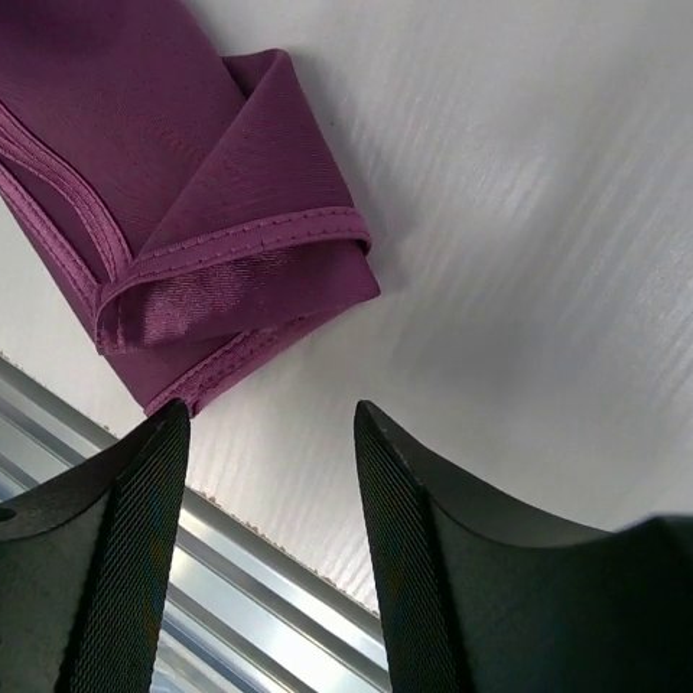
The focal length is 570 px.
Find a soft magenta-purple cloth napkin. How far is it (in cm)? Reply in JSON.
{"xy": [163, 169], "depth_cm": 15.2}
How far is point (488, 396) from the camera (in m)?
0.147
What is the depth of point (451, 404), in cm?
15.2
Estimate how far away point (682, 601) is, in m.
0.034
